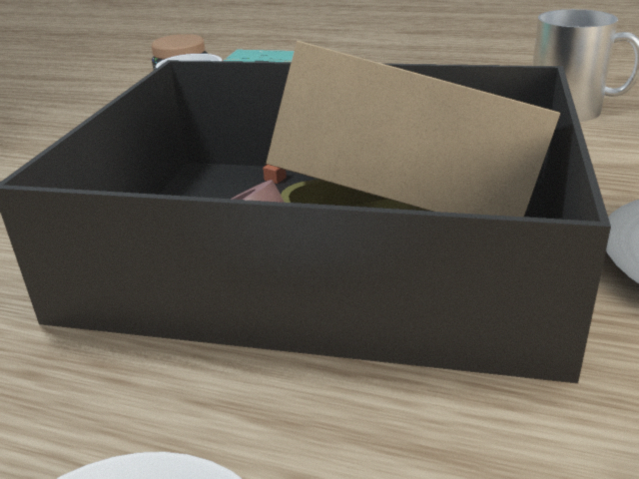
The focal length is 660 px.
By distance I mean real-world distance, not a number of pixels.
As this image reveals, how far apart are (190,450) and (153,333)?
11.9 cm

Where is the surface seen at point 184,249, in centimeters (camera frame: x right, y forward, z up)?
(-9.2, 44.8, -0.7)

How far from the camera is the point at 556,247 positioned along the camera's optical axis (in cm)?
38.7

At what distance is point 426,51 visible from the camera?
1.102 m

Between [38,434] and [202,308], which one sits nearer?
[38,434]

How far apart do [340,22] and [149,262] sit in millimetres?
962

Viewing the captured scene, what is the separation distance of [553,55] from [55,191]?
59.5 centimetres

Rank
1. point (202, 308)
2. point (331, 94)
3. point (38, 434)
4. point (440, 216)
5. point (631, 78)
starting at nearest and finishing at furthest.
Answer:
point (440, 216)
point (38, 434)
point (202, 308)
point (331, 94)
point (631, 78)

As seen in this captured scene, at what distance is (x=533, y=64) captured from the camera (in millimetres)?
822

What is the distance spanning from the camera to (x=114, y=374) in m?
0.465

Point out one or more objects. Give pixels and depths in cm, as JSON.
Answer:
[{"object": "block", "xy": [274, 174], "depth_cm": 69.6}, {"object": "box", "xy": [408, 135], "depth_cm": 51.4}, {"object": "mug", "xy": [583, 54], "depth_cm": 76.8}]

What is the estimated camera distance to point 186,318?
481mm

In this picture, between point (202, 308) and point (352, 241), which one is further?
point (202, 308)

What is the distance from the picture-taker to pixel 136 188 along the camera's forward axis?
0.647 m

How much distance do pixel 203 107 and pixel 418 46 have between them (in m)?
0.540

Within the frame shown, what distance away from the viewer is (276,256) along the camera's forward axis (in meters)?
0.435

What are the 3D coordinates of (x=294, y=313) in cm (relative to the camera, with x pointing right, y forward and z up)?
(-1.8, 45.7, -5.1)

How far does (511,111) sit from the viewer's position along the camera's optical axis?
1.646 feet
